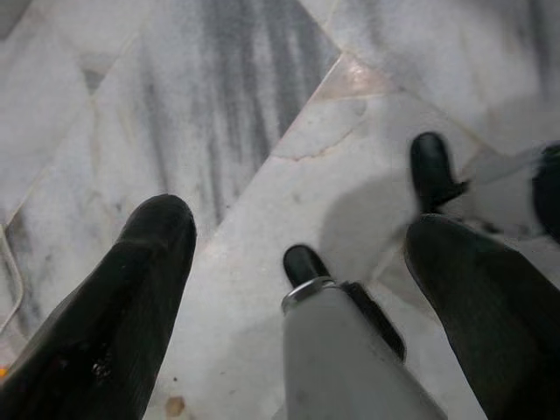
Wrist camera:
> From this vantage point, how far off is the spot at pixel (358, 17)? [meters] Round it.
0.61m
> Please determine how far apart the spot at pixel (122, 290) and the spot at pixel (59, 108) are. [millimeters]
715mm
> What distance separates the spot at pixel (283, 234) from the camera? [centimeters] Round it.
64cm
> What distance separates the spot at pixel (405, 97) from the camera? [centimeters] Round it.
62cm
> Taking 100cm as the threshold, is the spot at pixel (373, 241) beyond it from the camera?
No
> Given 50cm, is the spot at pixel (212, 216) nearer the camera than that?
No
